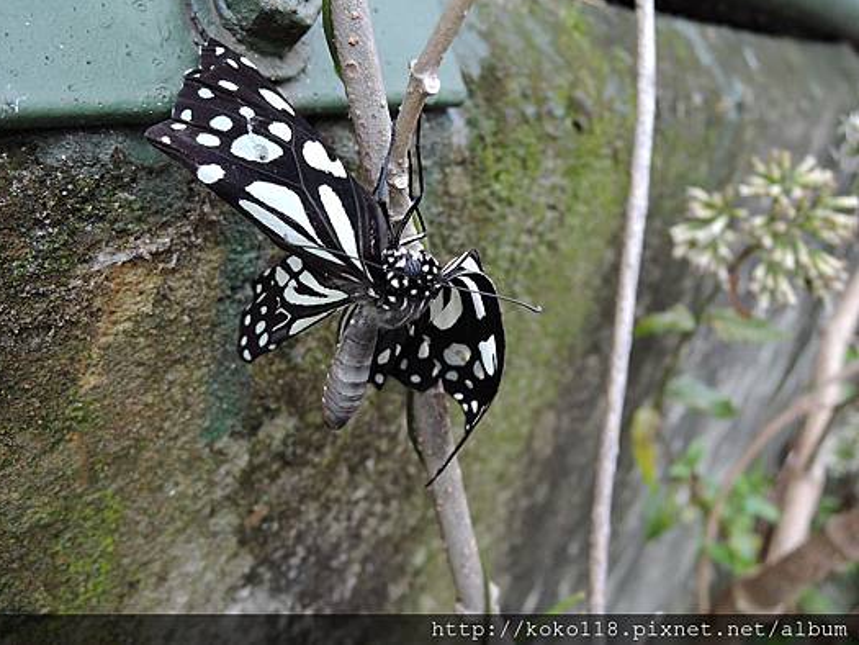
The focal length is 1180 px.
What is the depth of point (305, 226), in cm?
19.3
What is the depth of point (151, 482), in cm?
23.7
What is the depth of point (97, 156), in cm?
20.3
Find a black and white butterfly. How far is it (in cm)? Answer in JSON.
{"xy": [332, 241], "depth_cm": 19.6}
